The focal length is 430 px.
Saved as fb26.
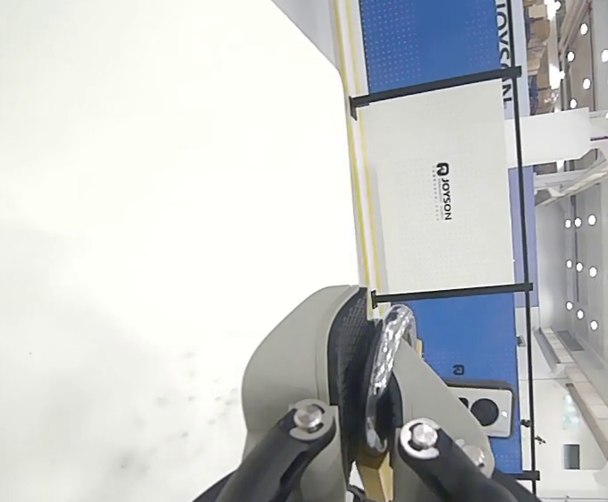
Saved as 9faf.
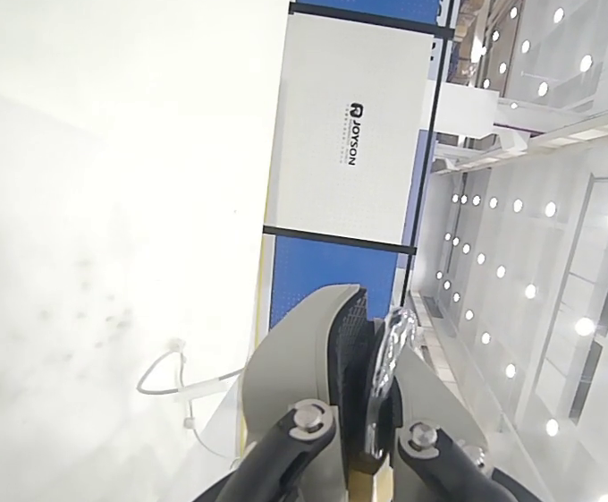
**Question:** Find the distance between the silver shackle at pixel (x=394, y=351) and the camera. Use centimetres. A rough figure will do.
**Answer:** about 12 cm

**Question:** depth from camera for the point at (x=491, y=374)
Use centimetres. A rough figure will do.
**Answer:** about 621 cm

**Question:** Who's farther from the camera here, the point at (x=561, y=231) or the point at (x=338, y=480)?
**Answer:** the point at (x=561, y=231)

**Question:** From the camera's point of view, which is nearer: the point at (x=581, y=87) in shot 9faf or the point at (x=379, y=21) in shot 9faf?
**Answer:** the point at (x=379, y=21) in shot 9faf

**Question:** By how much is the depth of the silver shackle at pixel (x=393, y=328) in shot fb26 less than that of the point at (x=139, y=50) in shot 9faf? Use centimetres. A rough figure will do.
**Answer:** 18 cm

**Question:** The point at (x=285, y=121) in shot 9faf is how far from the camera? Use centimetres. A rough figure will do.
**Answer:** about 311 cm

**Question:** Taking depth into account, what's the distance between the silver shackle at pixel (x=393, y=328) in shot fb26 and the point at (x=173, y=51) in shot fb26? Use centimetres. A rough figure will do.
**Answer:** about 28 cm

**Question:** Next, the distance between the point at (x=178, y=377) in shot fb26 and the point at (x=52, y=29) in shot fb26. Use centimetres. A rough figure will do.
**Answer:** about 20 cm

